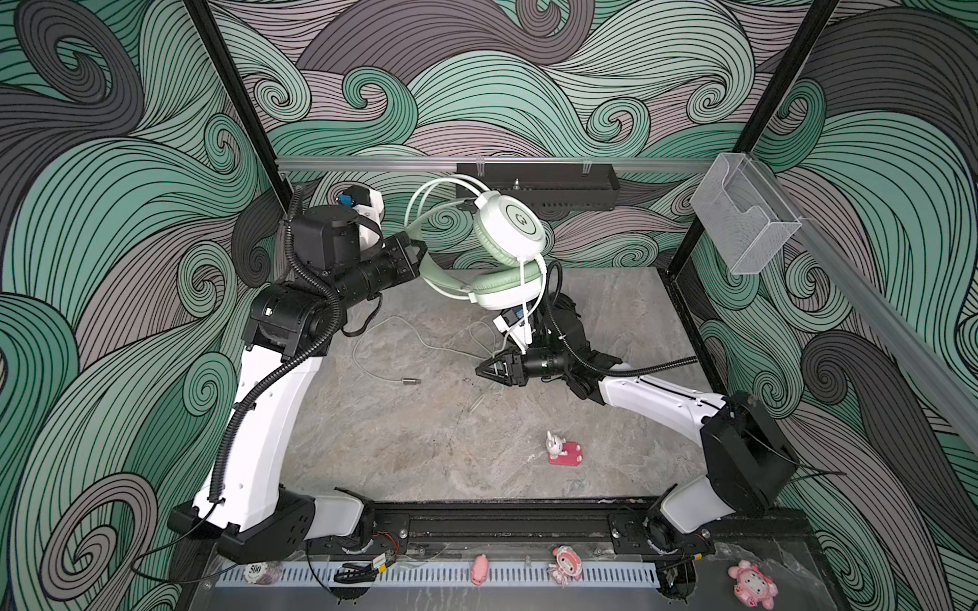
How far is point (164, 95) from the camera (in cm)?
66.6
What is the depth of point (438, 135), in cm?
94.9
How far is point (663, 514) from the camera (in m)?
0.639
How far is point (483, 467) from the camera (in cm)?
84.0
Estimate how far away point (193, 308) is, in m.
0.732
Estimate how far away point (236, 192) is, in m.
0.861
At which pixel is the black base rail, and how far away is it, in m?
(433, 524), 0.775 m
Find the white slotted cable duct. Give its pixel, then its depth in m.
(294, 574), 0.707 m
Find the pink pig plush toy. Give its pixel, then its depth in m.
(749, 577), 0.672 m
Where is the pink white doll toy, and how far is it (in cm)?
(566, 567), 68.5 cm
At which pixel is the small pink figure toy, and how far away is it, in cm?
(480, 567), 69.8 cm
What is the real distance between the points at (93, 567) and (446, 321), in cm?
80.5
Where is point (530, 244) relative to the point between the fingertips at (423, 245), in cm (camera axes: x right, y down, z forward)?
15.8, 1.9, -13.5
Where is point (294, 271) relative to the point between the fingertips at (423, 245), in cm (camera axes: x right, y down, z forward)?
-11.5, 5.7, -18.9
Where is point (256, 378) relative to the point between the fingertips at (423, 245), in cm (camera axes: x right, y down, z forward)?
-13.1, 17.0, -23.4
